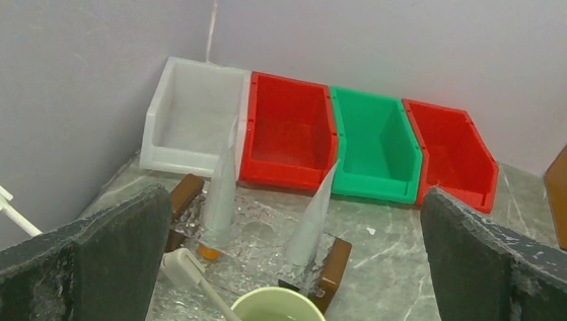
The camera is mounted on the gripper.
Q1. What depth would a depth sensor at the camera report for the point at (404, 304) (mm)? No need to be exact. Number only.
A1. 500

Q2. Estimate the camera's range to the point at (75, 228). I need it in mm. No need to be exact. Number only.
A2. 105

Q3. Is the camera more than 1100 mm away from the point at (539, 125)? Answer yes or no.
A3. no

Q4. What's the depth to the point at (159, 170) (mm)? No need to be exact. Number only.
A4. 568

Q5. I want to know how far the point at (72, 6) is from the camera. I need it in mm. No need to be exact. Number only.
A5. 399

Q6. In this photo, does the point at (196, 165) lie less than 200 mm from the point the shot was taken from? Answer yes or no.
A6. no

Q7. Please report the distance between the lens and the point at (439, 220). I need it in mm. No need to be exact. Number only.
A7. 126

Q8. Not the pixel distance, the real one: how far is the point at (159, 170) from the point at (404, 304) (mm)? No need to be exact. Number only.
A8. 339

